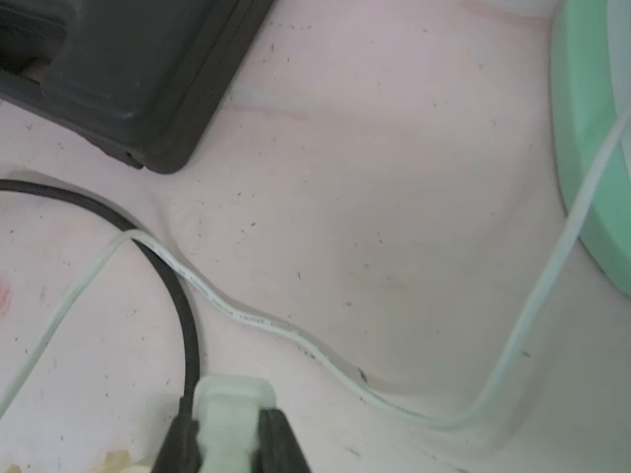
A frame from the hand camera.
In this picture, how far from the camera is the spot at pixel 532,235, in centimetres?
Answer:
22.5
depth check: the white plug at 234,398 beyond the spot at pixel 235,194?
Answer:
no
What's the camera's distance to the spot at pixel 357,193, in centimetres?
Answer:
23.7
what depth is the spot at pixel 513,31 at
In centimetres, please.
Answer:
26.8
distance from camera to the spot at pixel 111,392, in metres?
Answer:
0.217
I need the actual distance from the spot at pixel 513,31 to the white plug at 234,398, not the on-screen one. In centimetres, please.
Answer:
26.0
